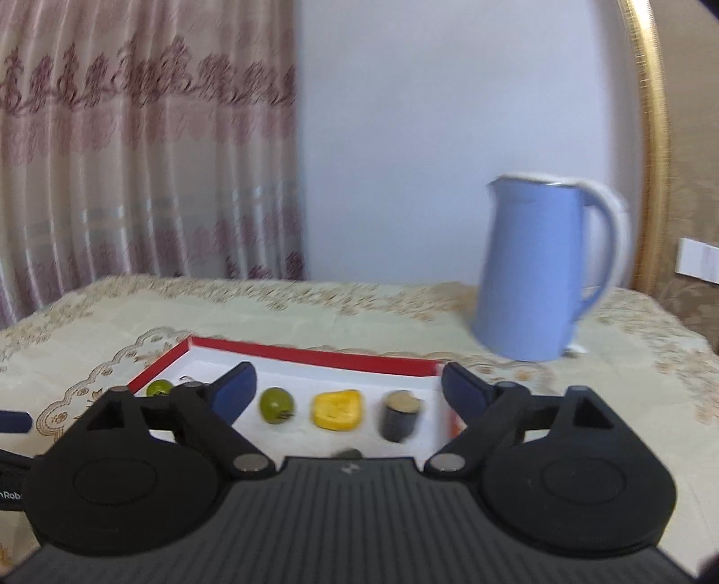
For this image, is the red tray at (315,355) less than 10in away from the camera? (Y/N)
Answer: N.
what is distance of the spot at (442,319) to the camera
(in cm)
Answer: About 50.2cm.
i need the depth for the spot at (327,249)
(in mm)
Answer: About 1373mm.
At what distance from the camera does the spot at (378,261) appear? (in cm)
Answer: About 126.7cm.
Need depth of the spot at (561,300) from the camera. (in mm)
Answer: About 351mm.
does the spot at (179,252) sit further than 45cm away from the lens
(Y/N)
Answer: Y.
